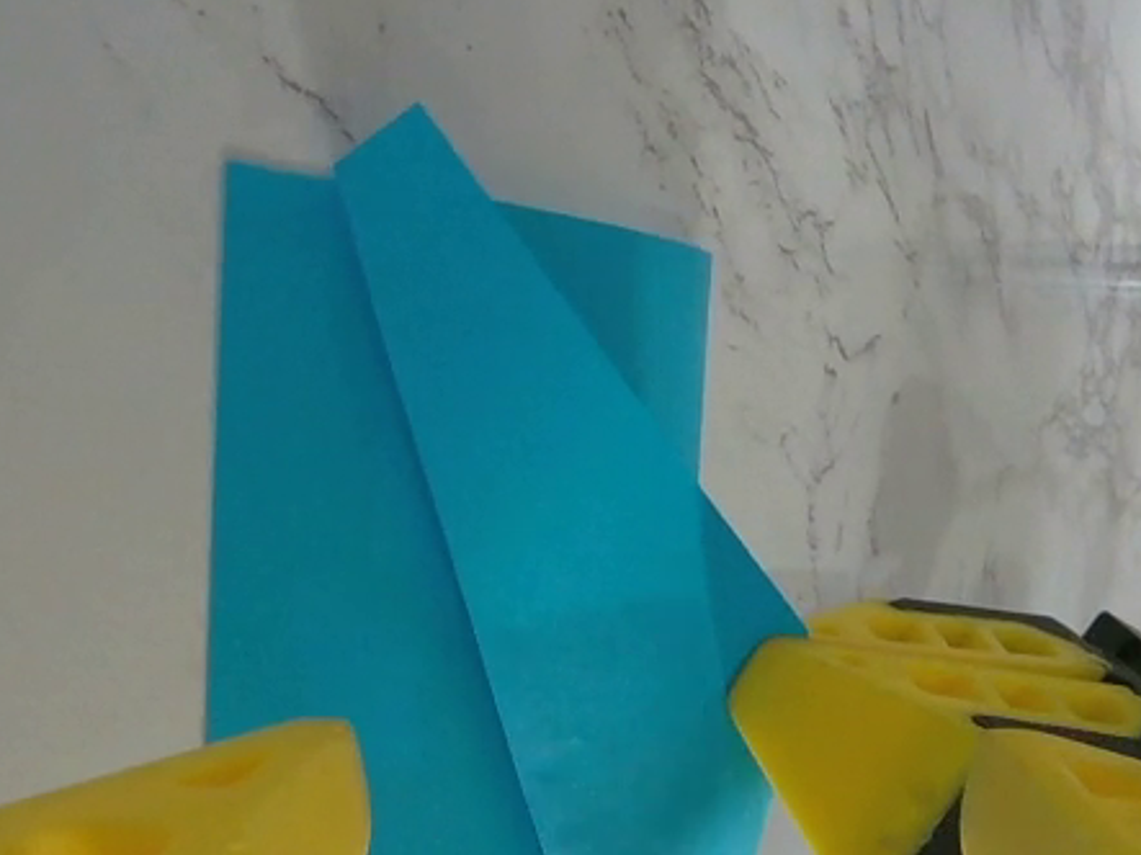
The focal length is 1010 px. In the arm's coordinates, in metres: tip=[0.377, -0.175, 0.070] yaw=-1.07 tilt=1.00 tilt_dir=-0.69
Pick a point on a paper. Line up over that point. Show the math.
Paper: pixel (482, 627)
Where the gripper would land: (291, 641)
Gap right in the image ≈ 0.029 m
Gap up in the image ≈ -0.006 m
Image right, in the arm's axes = (cos(yaw), sin(yaw)) = (cos(-1.07), sin(-1.07)) = (0.480, -0.877)
Image up, in the arm's axes = (-sin(yaw), cos(yaw)) = (0.877, 0.480)
Move = gap right × image right + gap up × image up = 0.029 × (0.480, -0.877) + (-0.006) × (0.877, 0.480) = (0.009, -0.028) m
Goal = tip + move = (0.377, -0.175) + (0.009, -0.028) = (0.386, -0.203) m
Length of the move = √(0.009² + (-0.028)²) = 0.029 m
Lined up before moving (within 0.02 m)? 0.029 ≥ 0.02, so no
